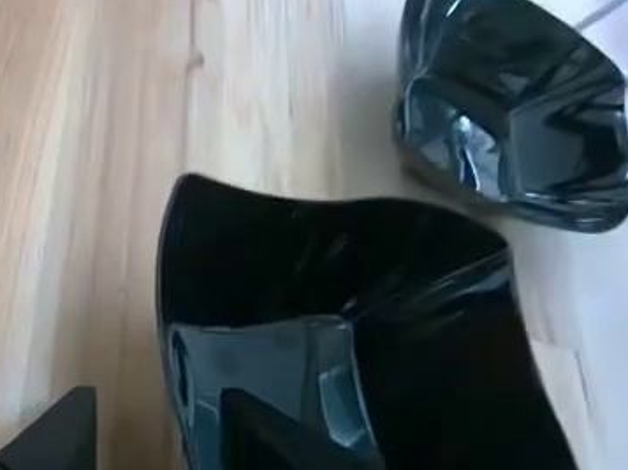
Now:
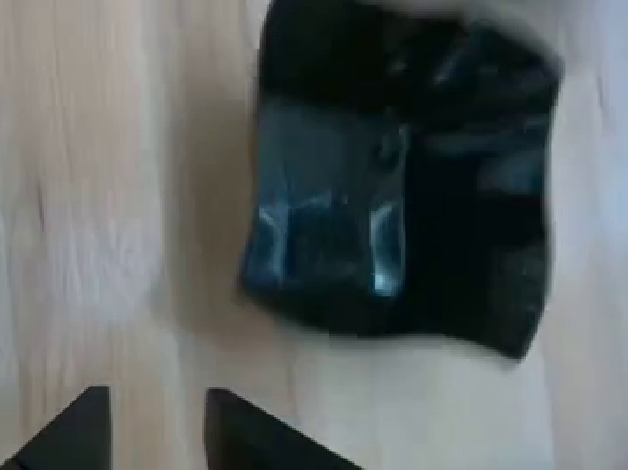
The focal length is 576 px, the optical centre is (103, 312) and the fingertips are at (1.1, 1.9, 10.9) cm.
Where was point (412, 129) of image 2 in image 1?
[356, 324]
